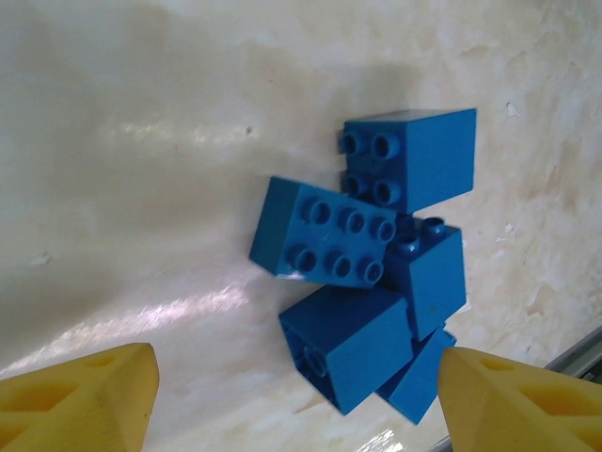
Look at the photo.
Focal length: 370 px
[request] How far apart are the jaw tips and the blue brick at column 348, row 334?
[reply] It's 3.9 cm.
